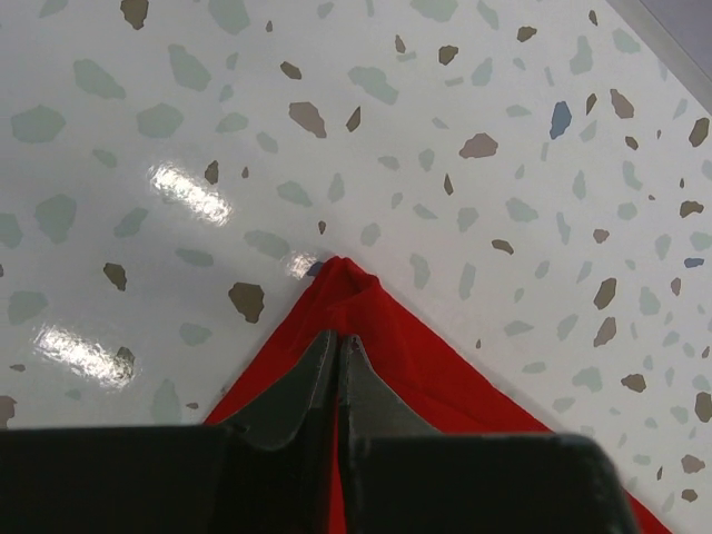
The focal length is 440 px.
distance from camera to the surface at <596, 375> - 25.4cm
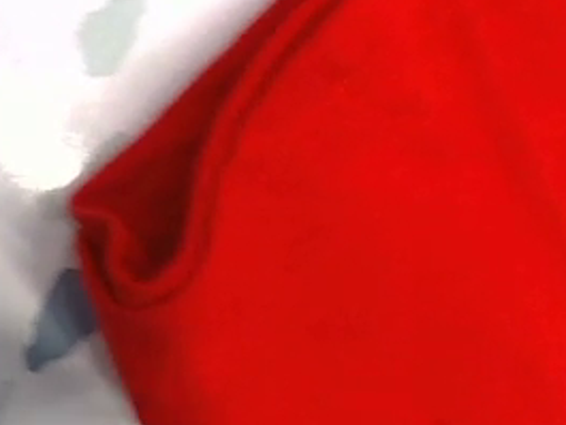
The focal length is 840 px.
distance from camera to the surface at <39, 71> - 14.3cm
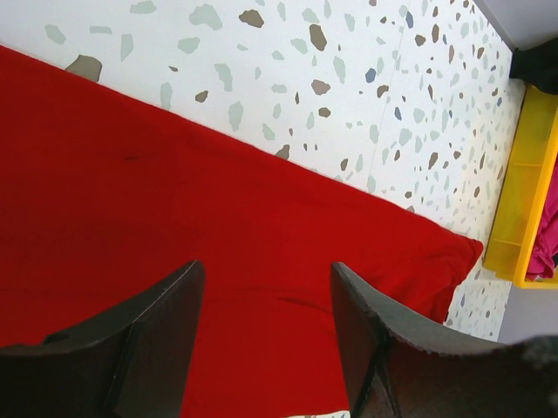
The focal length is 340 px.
distance from camera to the surface at <418, 145> - 38.1cm
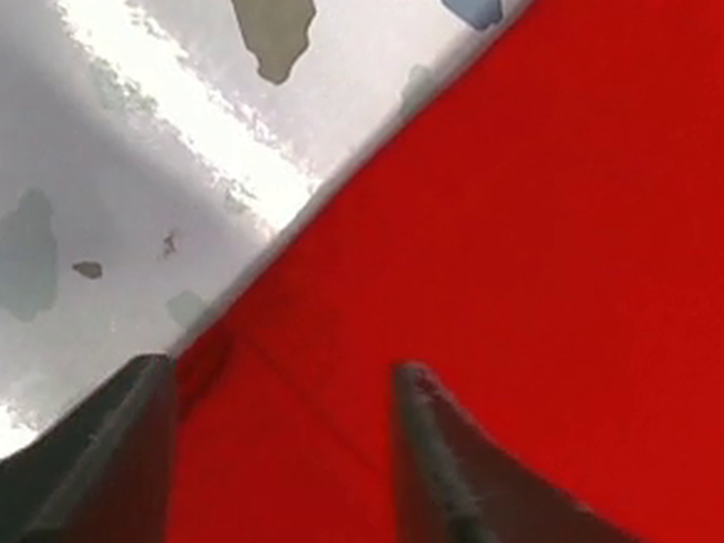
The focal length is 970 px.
distance from camera to the surface at <212, 21> - 16.1cm
